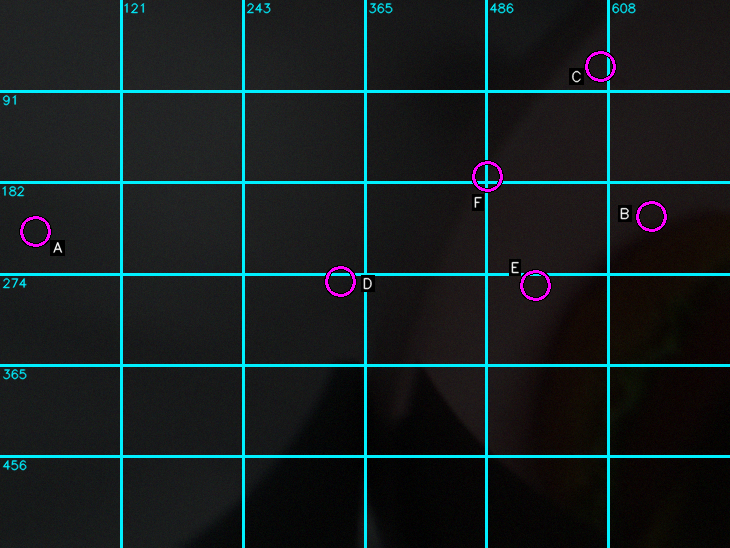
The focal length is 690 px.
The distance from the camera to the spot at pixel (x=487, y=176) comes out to 9.6 centimeters.
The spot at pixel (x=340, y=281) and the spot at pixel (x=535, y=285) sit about 10.5 centimeters from each other.
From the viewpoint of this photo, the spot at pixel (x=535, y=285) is 14.5 centimeters away.
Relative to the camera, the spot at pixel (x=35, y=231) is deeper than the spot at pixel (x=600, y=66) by 5.9 centimeters.
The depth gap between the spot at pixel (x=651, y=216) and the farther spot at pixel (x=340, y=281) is 9.1 centimeters.
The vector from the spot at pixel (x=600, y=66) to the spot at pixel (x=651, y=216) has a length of 4.1 centimeters.
